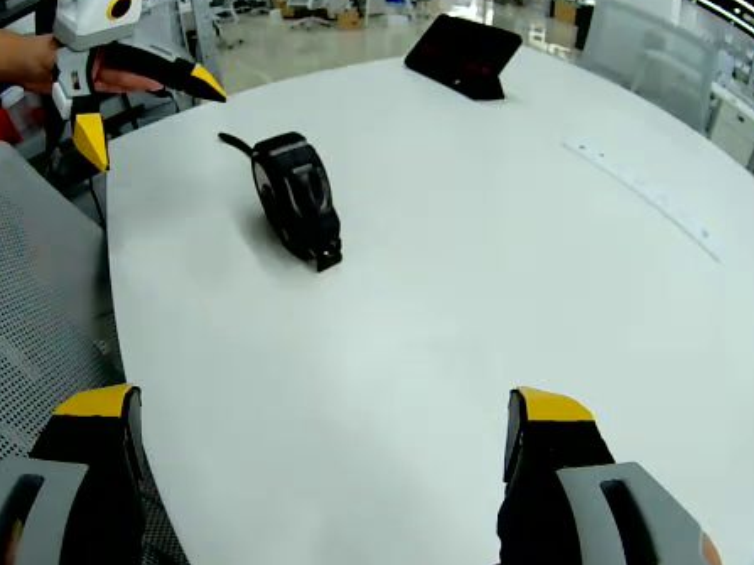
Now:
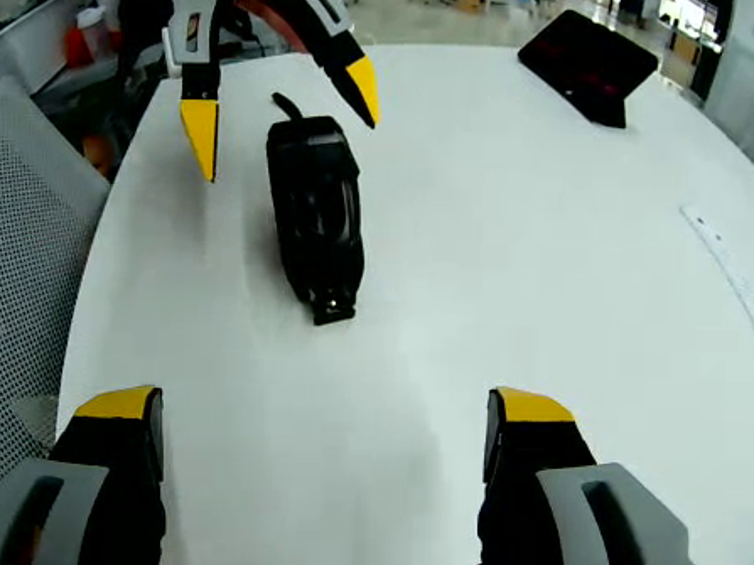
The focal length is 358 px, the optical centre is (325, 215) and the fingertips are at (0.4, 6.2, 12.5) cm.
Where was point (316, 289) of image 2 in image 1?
[313, 247]
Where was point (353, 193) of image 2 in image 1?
[323, 175]
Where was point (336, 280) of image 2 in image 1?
[324, 235]
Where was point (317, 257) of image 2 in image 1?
[310, 224]
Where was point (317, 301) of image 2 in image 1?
[317, 254]
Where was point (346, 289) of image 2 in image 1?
[332, 241]
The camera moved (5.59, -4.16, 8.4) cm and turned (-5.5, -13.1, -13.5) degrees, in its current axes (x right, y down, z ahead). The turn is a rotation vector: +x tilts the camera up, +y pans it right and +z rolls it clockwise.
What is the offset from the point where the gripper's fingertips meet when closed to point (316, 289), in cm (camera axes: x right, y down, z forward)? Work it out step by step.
Match in image 1: (313, 247)
Lens distortion: small
Corrected for the turn = (313, 247) rotated by (5.5, 13.1, 13.5) degrees = (392, 219)
Shift in x = 392 - 316 = 76 px
Pixels from centre = 392 - 325 = 67 px
Depth = (focal length * move right - pixels from centre * move ahead) / shift = (358 * 5.59 - 67 * 8.4) / 76 = (2001.22 - 562.8) / 76 = 1438.42 / 76 = 18.9 cm
Right of the camera = (x - centre x) * depth / focal length = (316 - 325) * 18.9 / 358 = -0.5 cm
Down from the camera = (y - centre y) * depth / focal length = (289 - 215) * 18.9 / 358 = 3.9 cm
From the fingertips = (right, down, depth) - fingertips = (-0.5, 3.9, 18.9) - (0.4, 6.2, 12.5) = (-0.9, -2.3, 6.4) cm
Between the fingers? no
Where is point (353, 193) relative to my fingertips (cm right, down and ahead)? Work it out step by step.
Match in image 1: (323, 175)
Lens distortion: small
Corrected for the turn = (323, 175) rotated by (5.5, 13.1, 13.5) degrees = (420, 149)
Shift in x = 420 - 353 = 67 px
Pixels from centre = 420 - 325 = 95 px
Depth = (focal length * move right - pixels from centre * move ahead) / shift = (358 * 5.59 - 95 * 8.4) / 67 = (2001.22 - 798) / 67 = 1203.22 / 67 = 18.0 cm
Right of the camera = (x - centre x) * depth / focal length = (353 - 325) * 18.0 / 358 = 1.4 cm
Down from the camera = (y - centre y) * depth / focal length = (193 - 215) * 18.0 / 358 = -1.1 cm
From the fingertips = (right, down, depth) - fingertips = (1.4, -1.1, 18.0) - (0.4, 6.2, 12.5) = (1.0, -7.3, 5.5) cm
Between the fingers? no
